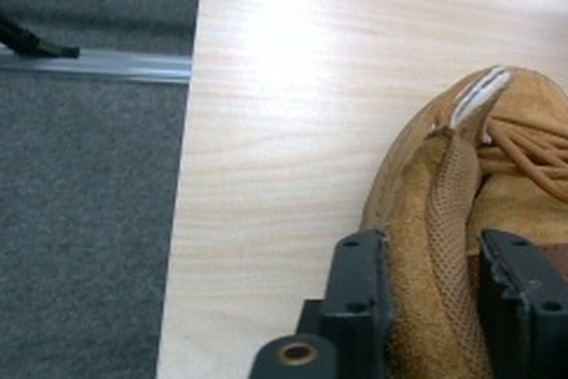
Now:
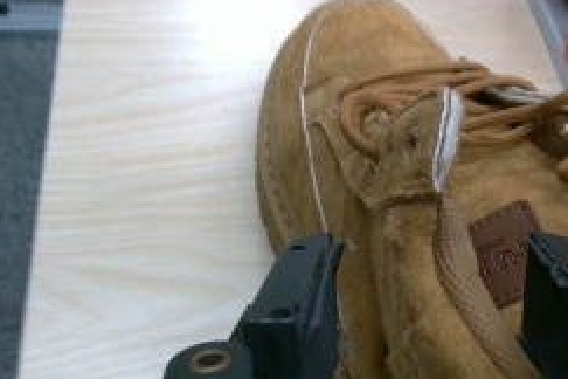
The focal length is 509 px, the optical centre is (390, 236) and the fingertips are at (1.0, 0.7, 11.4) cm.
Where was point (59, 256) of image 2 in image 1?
[189, 299]
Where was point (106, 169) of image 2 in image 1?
[230, 217]
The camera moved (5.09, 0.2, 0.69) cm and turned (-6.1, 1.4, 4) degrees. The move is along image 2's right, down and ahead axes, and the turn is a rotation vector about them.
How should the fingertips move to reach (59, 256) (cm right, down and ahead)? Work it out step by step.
In image 1: (189, 299)
Lens distortion: small
With the camera's turn undone = (189, 299) rotated by (6.1, -1.4, -4) degrees = (179, 259)
Shift in x = 179 - 59 = 120 px
Pixels from centre = 179 - 390 = -211 px
Depth = (focal length * move right - pixels from centre * move ahead) / shift = (509 * 5.09 - (-211) * 0.69) / 120 = (2590.81 - (-145.59)) / 120 = 2736.4 / 120 = 22.8 cm
Right of the camera ~ -15.0 cm
Down from the camera ~ 0.9 cm
From the fingertips = (right, down, depth) - fingertips = (-15.0, 0.9, 22.8) - (1.0, 0.7, 11.4) = (-16.0, 0.2, 11.4) cm
Is that point where the fingertips would close? no
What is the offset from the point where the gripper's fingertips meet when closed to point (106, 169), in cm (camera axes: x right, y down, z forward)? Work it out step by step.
In image 1: (230, 217)
Lens distortion: small
With the camera's turn undone = (230, 217) rotated by (6.1, -1.4, -4) degrees = (212, 174)
Shift in x = 212 - 106 = 106 px
Pixels from centre = 212 - 390 = -178 px
Depth = (focal length * move right - pixels from centre * move ahead) / shift = (509 * 5.09 - (-178) * 0.69) / 106 = (2590.81 - (-122.82)) / 106 = 2713.63 / 106 = 25.6 cm
Right of the camera = (x - centre x) * depth / focal length = (106 - 390) * 25.6 / 509 = -14.3 cm
Down from the camera = (y - centre y) * depth / focal length = (169 - 236) * 25.6 / 509 = -3.4 cm
From the fingertips = (right, down, depth) - fingertips = (-14.3, -3.4, 25.6) - (1.0, 0.7, 11.4) = (-15.3, -4.1, 14.2) cm
Is that point where the fingertips would close? no
